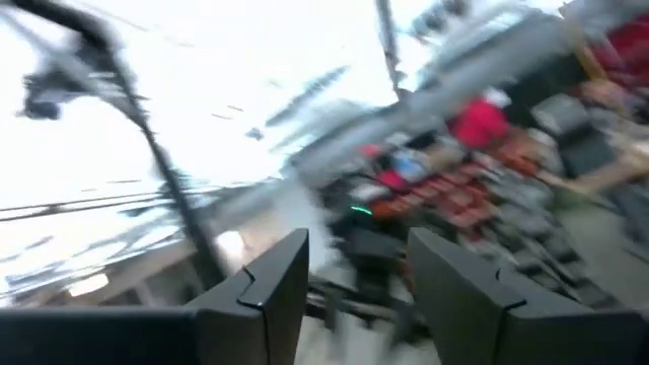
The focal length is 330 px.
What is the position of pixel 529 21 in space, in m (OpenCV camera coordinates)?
(2.570, -2.053, 4.098)

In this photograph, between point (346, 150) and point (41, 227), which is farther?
point (346, 150)

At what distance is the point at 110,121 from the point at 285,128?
2201mm

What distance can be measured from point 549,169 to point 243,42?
2.69m

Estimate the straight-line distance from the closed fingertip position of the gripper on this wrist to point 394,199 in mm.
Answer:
2144

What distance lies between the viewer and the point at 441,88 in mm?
4539

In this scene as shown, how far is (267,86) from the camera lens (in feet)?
12.66

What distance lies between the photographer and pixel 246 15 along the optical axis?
2.79 meters

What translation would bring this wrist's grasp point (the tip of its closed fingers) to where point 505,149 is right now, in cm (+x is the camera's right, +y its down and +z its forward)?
(105.5, -22.6, 183.0)

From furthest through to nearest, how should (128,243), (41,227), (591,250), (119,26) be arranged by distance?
(128,243) → (41,227) → (591,250) → (119,26)

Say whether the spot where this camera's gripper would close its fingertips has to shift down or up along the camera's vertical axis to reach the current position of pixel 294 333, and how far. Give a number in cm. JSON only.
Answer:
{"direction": "down", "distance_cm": 1.9}

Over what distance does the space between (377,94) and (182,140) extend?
269.6 centimetres

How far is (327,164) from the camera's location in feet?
16.96

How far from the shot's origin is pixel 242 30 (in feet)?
9.61

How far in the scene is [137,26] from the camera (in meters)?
2.42

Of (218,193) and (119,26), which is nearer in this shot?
(119,26)

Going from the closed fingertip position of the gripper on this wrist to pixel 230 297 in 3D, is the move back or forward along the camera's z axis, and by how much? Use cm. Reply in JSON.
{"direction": "back", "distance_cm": 4.8}

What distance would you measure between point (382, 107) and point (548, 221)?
3301 mm

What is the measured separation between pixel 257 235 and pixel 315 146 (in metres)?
1.87

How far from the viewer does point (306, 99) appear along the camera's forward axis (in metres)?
4.29

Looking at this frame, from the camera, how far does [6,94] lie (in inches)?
92.61

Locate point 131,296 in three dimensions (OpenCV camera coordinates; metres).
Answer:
(-2.778, 1.599, 4.638)

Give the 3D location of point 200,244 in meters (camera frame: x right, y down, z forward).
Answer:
(-0.248, 0.119, 0.646)

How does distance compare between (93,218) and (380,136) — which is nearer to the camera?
(93,218)

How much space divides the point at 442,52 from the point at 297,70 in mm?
2093

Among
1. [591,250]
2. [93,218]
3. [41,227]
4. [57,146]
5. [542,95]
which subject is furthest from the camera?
[542,95]

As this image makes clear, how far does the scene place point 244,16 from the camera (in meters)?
2.79
